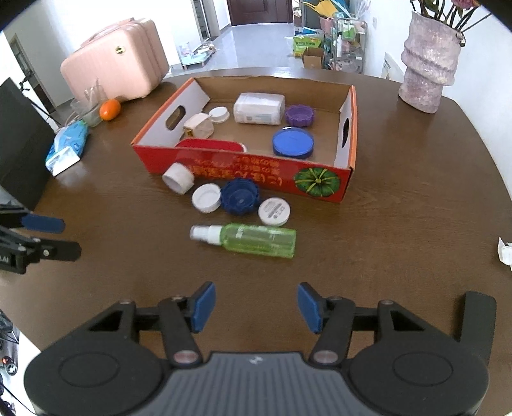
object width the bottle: 1.3 in
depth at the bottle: 10.8 in
